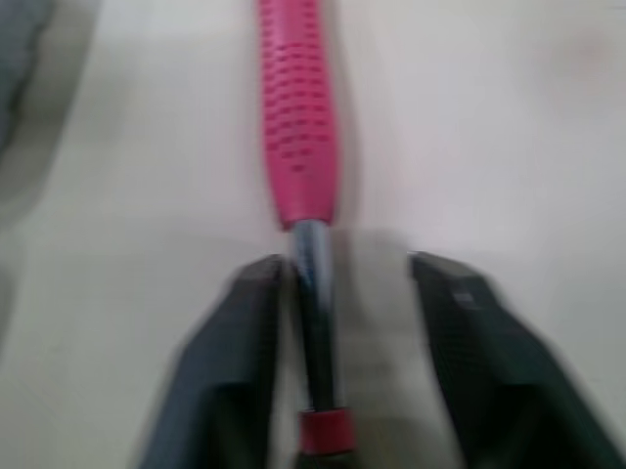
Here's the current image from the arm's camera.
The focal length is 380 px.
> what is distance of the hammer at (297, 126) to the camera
Roughly 9.7 cm.
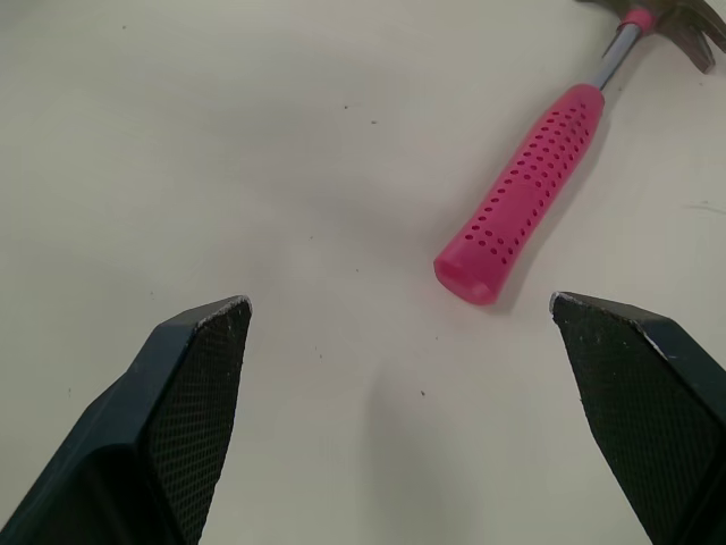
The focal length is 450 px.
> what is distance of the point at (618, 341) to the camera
Roughly 7.6 cm.
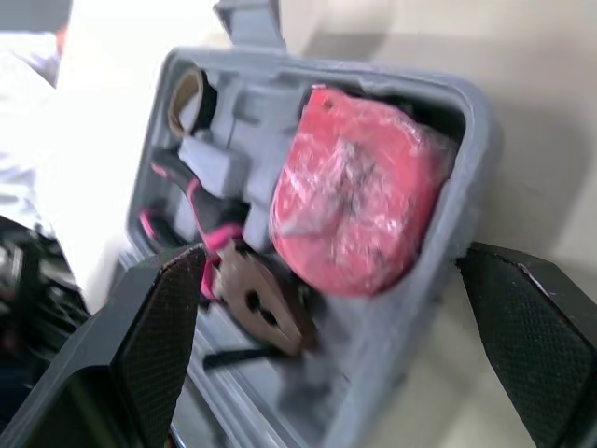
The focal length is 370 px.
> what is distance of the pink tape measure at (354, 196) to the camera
Roughly 9.5 cm.
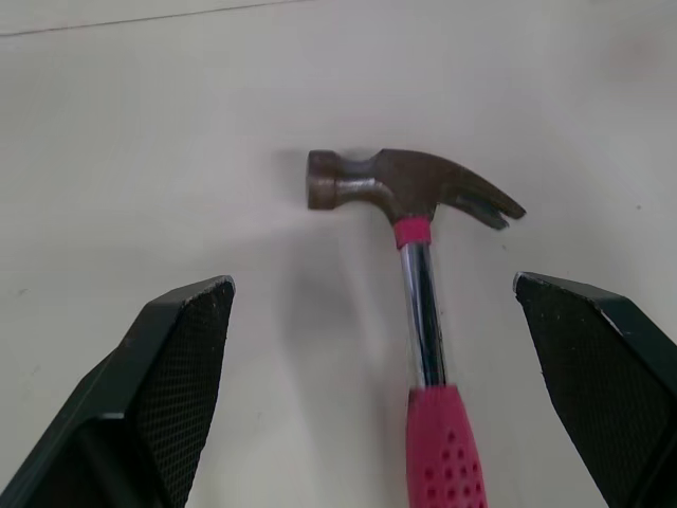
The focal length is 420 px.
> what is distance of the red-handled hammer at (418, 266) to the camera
Roughly 13.2 cm.
